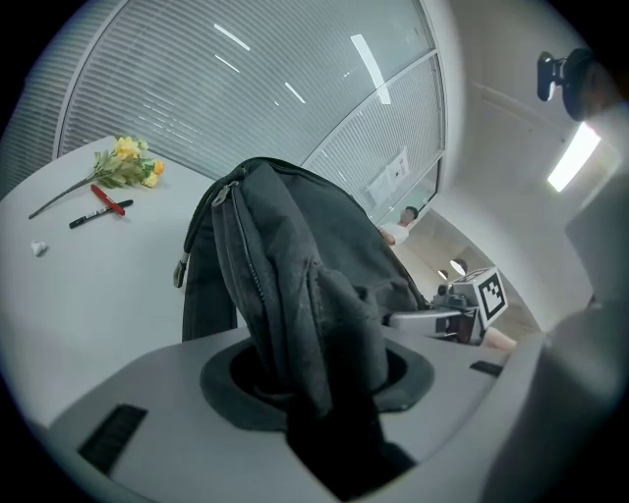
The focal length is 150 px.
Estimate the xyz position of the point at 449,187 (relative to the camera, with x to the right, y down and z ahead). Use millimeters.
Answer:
(2215, -1060, 1863)

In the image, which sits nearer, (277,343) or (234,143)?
(277,343)

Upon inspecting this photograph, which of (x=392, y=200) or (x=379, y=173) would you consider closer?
(x=379, y=173)

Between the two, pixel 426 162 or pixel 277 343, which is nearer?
pixel 277 343

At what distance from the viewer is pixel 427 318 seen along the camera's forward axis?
0.485 ft

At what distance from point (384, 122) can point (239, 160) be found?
2.844ft

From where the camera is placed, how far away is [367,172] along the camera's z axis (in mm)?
935

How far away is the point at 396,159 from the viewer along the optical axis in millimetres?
961

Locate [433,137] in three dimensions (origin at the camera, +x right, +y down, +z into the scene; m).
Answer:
(1.106, -1.073, 0.968)

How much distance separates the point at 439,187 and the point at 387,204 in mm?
1276

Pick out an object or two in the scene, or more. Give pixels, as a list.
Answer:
- backpack (286, 266)

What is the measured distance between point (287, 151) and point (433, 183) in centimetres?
218.6

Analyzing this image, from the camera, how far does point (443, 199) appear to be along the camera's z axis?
6.221ft

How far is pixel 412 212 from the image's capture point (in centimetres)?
170.8

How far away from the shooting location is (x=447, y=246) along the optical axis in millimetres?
3005

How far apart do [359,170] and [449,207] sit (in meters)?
2.072

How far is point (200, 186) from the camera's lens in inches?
15.95

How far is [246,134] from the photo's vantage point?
47.1cm
